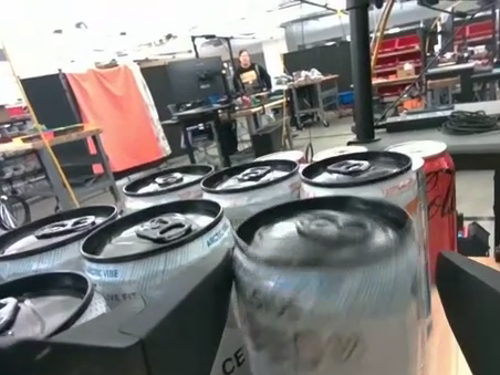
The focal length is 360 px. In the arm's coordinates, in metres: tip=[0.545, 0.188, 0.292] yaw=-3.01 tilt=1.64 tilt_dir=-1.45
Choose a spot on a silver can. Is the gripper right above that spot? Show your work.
Silver can: pixel (327, 299)
Spot straight below the gripper: (336, 264)
Error right in the image: about -0.004 m
Error up in the image: about -0.024 m
Image right, in the arm's axes = (cos(yaw), sin(yaw)) = (cos(-3.01), sin(-3.01)) = (-0.991, -0.131)
Image up, in the arm's axes = (-sin(yaw), cos(yaw)) = (0.131, -0.991)
Move = error right * image right + error up * image up = -0.004 * (-0.991, -0.131) + (-0.024) * (0.131, -0.991) = (0.001, 0.024) m
Target = tip + move = (0.545, 0.188) + (0.001, 0.024) = (0.546, 0.212) m
Distance to move = sqrt(0.001^2 + 0.024^2) = 0.024 m
Lined up (within 0.02 m)? 0.024 >= 0.02, so no
